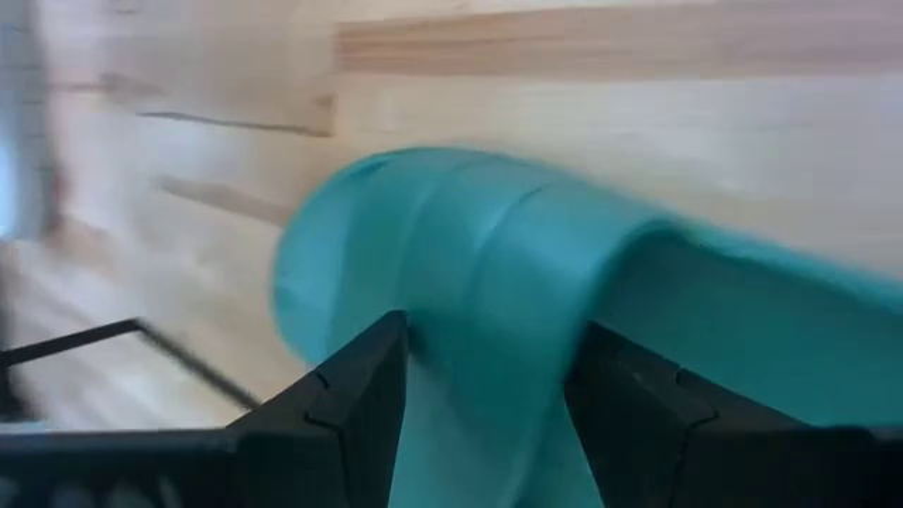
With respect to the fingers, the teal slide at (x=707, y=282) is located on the right.
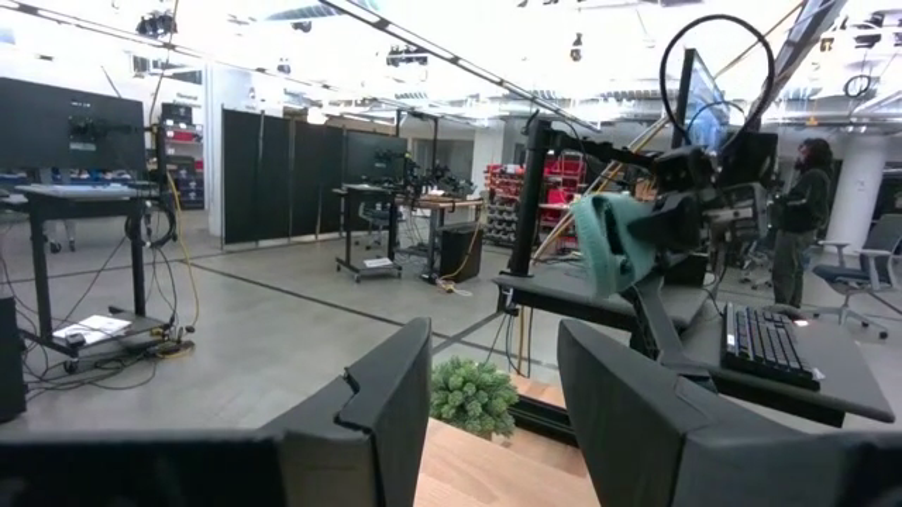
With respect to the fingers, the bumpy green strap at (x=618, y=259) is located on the right.
